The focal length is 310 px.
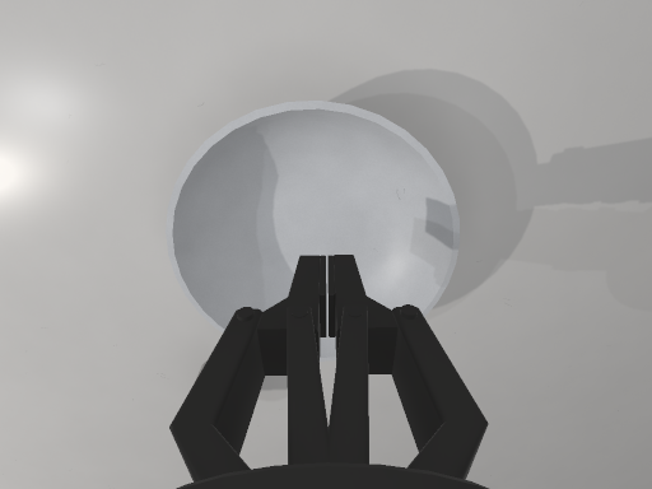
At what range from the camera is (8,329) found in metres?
0.211

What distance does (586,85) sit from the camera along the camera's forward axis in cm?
14.8

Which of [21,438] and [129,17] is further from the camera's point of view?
[21,438]

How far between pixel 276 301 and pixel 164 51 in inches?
5.43

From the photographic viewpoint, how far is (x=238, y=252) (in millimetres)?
177

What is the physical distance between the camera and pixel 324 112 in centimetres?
12.2

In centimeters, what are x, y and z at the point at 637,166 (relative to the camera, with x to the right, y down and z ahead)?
(16.7, -4.2, 16.6)

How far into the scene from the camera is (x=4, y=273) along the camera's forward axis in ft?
0.624

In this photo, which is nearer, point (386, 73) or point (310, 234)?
point (386, 73)

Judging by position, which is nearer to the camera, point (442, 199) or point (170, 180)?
point (442, 199)

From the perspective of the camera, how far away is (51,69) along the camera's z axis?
141 mm

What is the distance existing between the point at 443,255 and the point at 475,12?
10.8 cm

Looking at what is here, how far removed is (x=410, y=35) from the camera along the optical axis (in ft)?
0.451

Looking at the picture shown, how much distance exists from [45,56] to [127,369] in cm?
20.1

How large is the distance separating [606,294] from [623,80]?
133mm

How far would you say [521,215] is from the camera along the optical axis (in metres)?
0.178

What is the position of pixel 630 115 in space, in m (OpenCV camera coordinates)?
(0.152, -0.065, 0.154)
